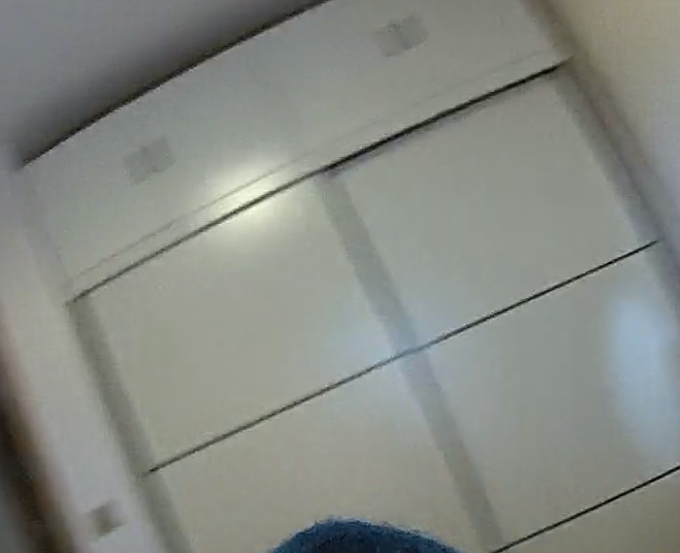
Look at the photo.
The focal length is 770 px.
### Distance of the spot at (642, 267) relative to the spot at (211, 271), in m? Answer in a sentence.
The distance is about 1.21 m.

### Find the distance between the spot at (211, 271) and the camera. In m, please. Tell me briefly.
2.22 m.

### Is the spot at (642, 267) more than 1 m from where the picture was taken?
yes

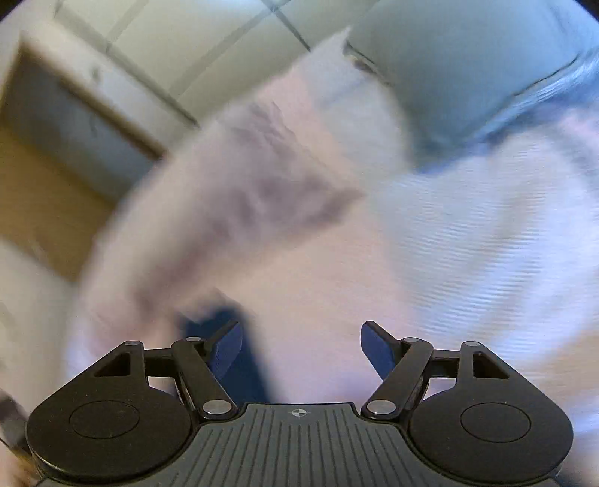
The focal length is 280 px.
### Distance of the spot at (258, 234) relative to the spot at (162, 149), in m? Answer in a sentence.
The distance is about 1.67 m.

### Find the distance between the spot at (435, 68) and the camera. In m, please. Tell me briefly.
0.19 m.

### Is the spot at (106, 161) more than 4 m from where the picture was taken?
no

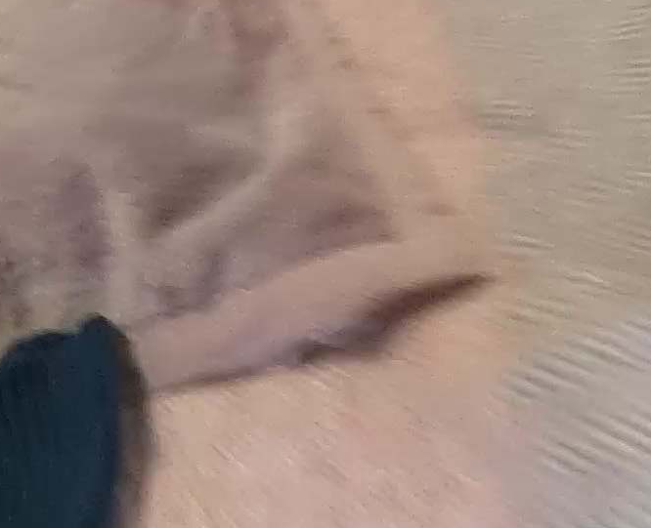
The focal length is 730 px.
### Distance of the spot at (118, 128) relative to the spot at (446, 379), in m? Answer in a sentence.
The distance is about 0.15 m.

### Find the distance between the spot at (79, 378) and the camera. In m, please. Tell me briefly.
0.24 m.

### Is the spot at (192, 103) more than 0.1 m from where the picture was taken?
yes

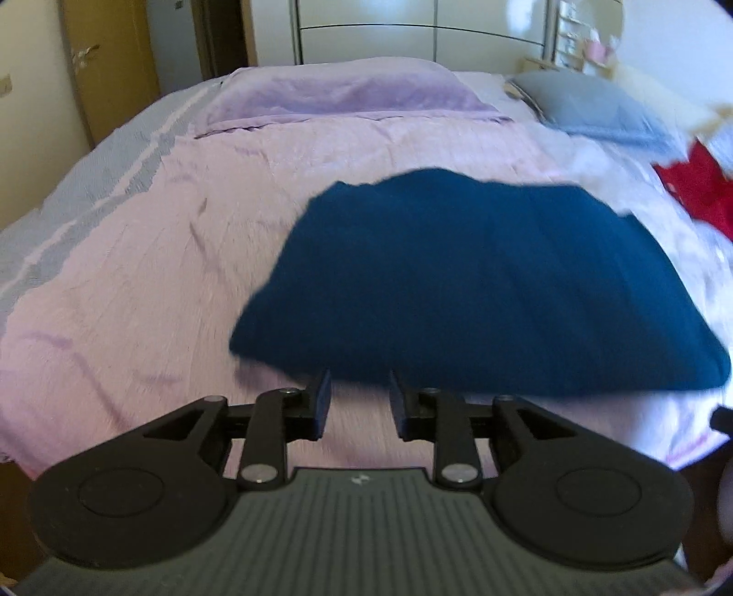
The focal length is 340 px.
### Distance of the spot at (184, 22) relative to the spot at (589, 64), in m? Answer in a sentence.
The distance is about 3.04 m.

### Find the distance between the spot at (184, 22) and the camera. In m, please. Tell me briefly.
1.95 m.

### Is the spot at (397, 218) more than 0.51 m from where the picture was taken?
no

